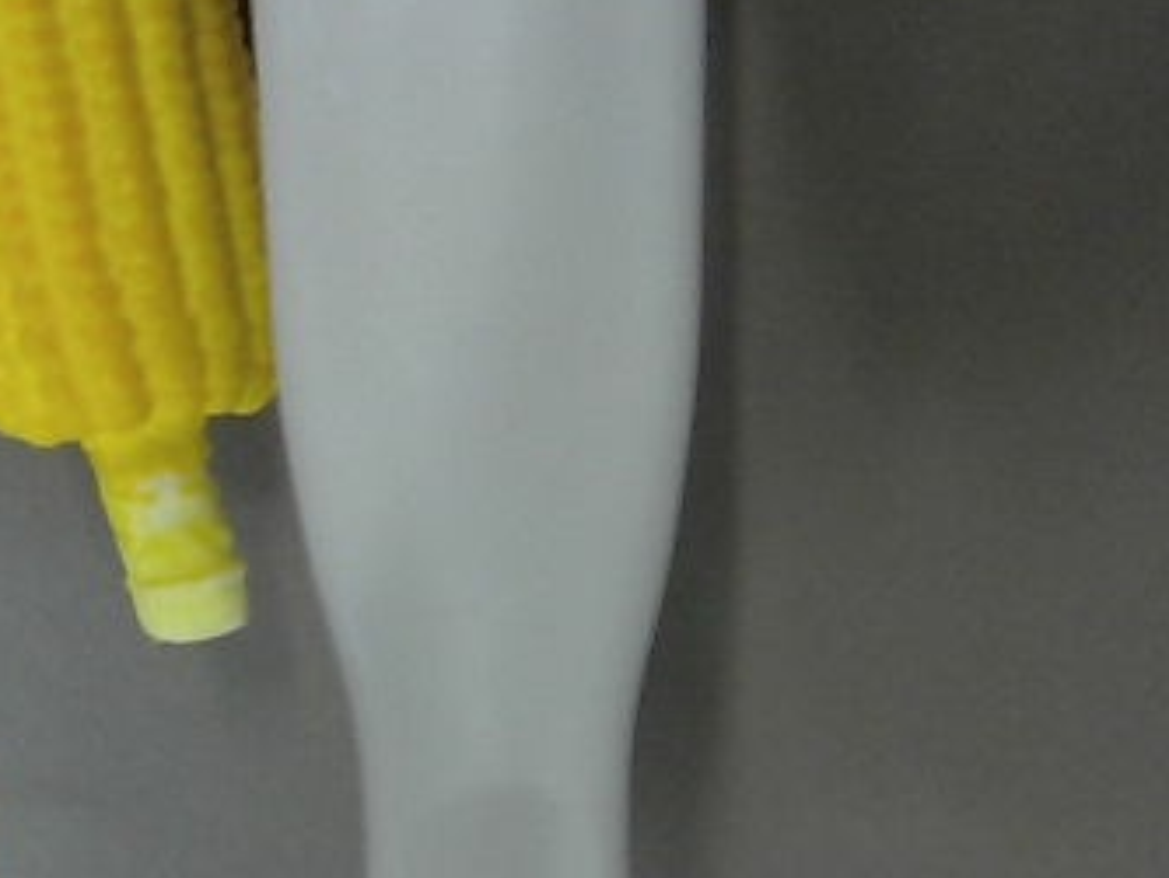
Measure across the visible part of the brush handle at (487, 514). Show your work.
Physical size ≈ 2.8 cm
Edges: (302, 514), (677, 514)
Size in the image = 677 − 302 = 375 px
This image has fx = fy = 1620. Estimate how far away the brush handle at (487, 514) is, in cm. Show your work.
Distance from the camera = focal length × physical size / size in the image = 1620 × 2.8 / 375 = 12.1 cm
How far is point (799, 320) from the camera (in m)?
0.200
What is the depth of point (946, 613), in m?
0.199
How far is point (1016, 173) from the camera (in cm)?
18.3
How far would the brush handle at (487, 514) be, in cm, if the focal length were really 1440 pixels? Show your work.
Distance from the camera = focal length × physical size / size in the image = 1440 × 2.8 / 375 = 10.8 cm
